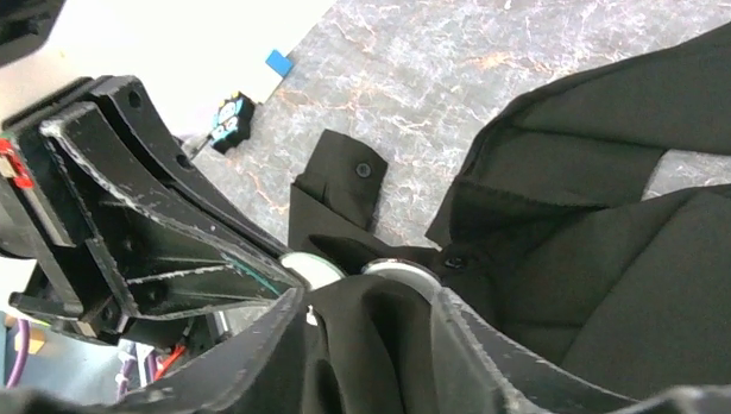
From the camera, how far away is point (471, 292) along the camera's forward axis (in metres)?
0.294

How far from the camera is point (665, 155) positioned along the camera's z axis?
0.304 m

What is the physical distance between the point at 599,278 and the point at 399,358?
0.115 meters

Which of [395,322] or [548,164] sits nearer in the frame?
[395,322]

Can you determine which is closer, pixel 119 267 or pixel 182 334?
pixel 119 267

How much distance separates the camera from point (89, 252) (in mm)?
225

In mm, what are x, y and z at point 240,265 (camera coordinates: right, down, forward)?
(-56, 26, 229)

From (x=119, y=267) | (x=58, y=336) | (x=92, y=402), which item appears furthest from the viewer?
(x=58, y=336)

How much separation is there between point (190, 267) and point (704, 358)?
23.0 cm

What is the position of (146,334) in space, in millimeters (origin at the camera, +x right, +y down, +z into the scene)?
(-200, 117, 466)

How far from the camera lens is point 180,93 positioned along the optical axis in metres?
0.700

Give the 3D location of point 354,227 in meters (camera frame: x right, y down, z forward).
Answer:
(-0.008, 0.017, 0.416)

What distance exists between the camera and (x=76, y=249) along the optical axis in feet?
0.721

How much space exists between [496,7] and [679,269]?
0.296 meters

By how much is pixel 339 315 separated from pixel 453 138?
0.237 m

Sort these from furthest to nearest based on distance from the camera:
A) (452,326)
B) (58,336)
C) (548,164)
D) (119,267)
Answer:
(58,336) > (548,164) > (119,267) > (452,326)

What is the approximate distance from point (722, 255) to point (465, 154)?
7.97 inches

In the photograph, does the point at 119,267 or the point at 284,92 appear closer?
the point at 119,267

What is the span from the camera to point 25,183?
19.2 cm

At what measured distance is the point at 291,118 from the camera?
568 millimetres

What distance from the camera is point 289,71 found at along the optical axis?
0.614m

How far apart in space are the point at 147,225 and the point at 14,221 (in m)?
0.049

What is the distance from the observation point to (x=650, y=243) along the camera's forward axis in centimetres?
24.9
